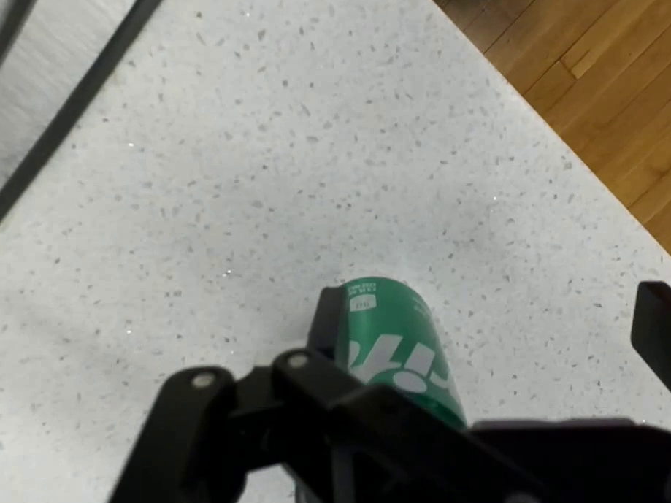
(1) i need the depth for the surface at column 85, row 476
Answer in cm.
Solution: 28.7
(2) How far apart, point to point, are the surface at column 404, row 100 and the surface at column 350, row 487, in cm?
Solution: 16.4
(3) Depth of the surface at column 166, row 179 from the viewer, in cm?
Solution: 23.4
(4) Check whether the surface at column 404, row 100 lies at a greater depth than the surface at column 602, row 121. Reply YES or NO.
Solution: NO
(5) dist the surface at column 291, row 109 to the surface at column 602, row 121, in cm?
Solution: 104.3
